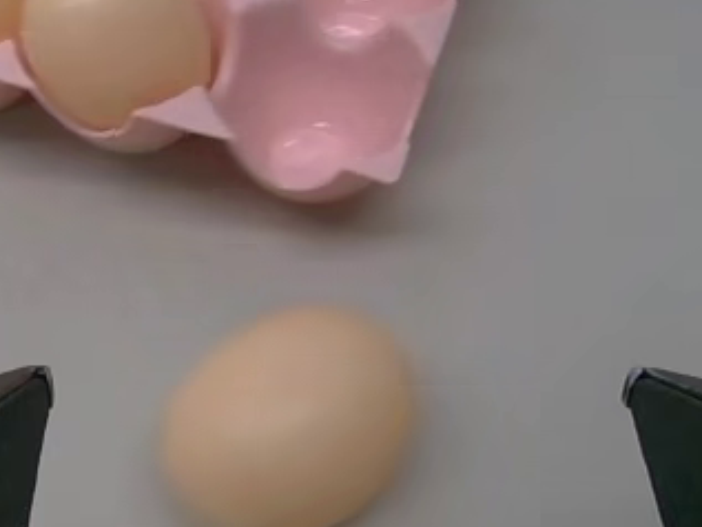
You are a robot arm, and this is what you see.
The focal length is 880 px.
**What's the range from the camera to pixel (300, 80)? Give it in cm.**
21.2 cm

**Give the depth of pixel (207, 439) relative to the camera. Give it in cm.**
13.4 cm

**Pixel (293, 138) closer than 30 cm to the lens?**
Yep

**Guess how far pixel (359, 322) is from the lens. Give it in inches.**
6.0 in

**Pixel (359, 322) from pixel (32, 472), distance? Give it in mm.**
74 mm

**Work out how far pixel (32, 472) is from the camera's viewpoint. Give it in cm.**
8.9 cm

